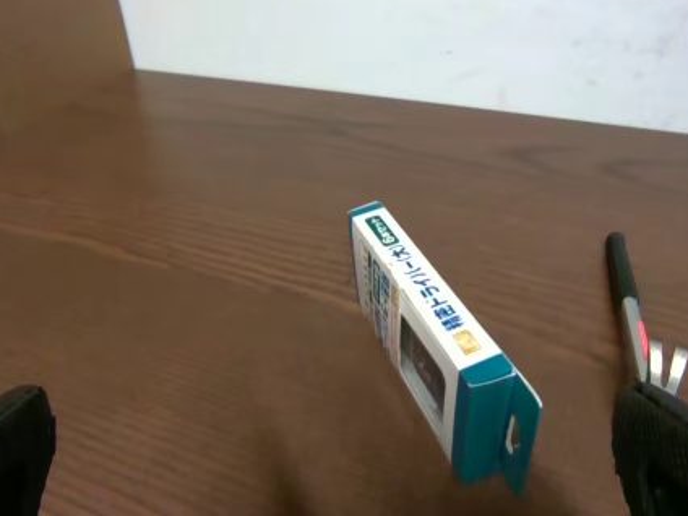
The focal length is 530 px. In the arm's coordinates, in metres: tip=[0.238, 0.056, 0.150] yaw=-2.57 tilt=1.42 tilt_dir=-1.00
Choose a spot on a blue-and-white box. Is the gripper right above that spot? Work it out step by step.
Blue-and-white box: at (438, 330)
Spot straight below the gripper: below the picture
Offset right in the picture: about 0.038 m
Offset up in the picture: about 0.102 m
Picture right, in the arm's axes = (cos(yaw), sin(yaw)) = (cos(-2.57), sin(-2.57)) = (-0.841, -0.541)
Picture up, in the arm's axes = (-sin(yaw), cos(yaw)) = (0.541, -0.841)
Move = offset right * picture right + offset up * picture up = 0.038 * (-0.841, -0.541) + 0.102 * (0.541, -0.841) = (0.023, -0.106) m
Goal = tip + move = (0.238, 0.056) + (0.023, -0.106) = (0.261, -0.050) m
Length of the move = sqrt(0.023^2 + (-0.106)^2) = 0.108 m
Lined up (within 0.02 m)? 0.108 >= 0.02, so no
